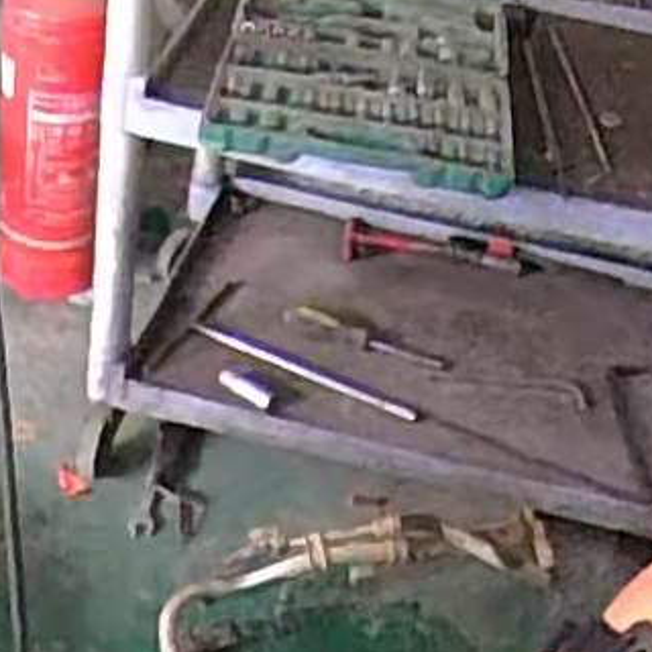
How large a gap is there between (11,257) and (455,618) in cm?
71.9

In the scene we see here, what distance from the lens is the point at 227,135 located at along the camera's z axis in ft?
3.618

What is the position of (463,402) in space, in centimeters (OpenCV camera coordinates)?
(15.7, 8.6, 146.9)

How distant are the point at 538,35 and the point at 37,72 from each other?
23.02 inches

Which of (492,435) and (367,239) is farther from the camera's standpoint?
(367,239)

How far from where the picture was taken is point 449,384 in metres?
1.487

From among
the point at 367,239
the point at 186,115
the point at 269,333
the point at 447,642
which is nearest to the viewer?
the point at 186,115

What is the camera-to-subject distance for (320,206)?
173.4cm

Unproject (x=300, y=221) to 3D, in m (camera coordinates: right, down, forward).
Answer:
(-0.034, -0.142, 1.727)

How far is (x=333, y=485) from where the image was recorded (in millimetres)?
1459

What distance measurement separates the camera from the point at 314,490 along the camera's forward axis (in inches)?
57.17

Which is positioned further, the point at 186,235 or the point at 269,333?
the point at 186,235

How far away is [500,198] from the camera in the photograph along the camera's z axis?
1.109 m

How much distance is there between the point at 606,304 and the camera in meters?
1.665

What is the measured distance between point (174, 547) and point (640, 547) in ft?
1.633

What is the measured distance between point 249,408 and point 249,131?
0.369 m

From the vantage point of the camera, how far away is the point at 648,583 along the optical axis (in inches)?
17.45

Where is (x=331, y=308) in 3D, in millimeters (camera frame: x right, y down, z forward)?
(6, -21, 1516)

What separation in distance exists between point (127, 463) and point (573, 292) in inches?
24.68

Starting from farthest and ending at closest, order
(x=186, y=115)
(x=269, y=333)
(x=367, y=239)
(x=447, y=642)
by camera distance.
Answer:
1. (x=367, y=239)
2. (x=269, y=333)
3. (x=447, y=642)
4. (x=186, y=115)

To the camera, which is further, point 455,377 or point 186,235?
point 186,235

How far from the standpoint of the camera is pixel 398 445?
137.3 cm

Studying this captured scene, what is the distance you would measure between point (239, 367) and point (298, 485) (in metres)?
0.152
